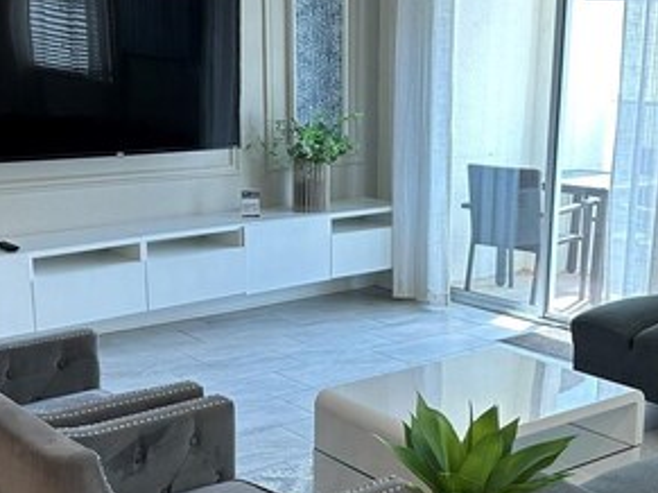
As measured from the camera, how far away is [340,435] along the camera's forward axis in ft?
9.59

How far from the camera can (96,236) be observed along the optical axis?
4830mm

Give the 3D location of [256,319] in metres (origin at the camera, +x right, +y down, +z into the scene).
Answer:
(-0.40, 0.41, 5.43)

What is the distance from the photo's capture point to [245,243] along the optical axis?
16.9 feet

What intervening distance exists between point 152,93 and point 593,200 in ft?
7.59

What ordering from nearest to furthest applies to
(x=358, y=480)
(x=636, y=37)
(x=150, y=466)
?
(x=150, y=466), (x=358, y=480), (x=636, y=37)

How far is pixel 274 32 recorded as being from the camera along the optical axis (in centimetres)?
557

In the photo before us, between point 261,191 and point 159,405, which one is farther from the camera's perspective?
point 261,191

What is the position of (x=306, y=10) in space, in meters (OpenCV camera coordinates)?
(-0.13, -1.35, 5.68)

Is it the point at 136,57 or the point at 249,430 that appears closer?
the point at 249,430

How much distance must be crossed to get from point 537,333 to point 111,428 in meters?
3.39

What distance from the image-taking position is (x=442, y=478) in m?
1.44

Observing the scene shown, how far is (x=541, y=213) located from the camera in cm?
535

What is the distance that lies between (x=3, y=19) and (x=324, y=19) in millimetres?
1990

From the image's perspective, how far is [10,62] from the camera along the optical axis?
4.47 meters

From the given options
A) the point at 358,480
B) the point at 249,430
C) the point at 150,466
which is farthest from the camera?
the point at 249,430

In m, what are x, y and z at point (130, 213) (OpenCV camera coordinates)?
(-1.06, -0.17, 5.20)

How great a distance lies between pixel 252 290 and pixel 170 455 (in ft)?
9.68

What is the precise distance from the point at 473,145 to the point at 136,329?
2.18 meters

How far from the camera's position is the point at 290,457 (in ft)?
11.5

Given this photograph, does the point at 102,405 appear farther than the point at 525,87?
No

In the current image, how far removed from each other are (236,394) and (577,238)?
209 centimetres

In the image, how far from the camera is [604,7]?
495cm
